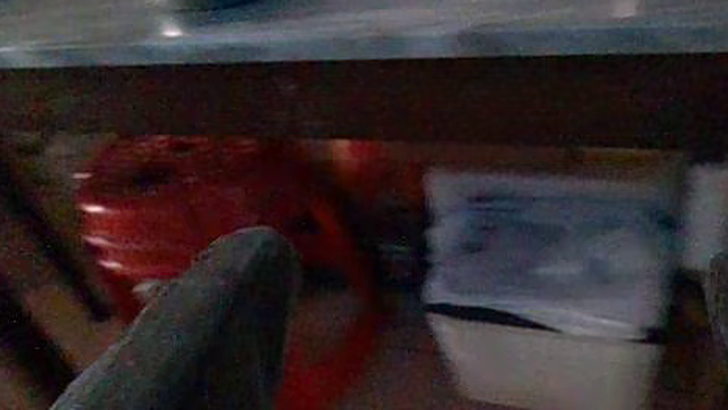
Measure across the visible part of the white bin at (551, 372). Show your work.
Actual size: about 28.3 cm
Edges: (449, 358), (652, 386)
Size in pixels = sqrt((652 - 449)^2 + (386 - 358)^2) = 205 px
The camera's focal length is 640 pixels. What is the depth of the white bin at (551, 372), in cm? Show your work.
Depth = focal length * actual size / size in pixels = 640 * 28.3 / 205 = 88.4 cm
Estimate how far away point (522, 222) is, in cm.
90.7
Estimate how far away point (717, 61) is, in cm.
33.8
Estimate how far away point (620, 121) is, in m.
0.389
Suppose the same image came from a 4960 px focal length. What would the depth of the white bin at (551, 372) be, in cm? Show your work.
Depth = focal length * actual size / size in pixels = 4960 * 28.3 / 205 = 684.7 cm
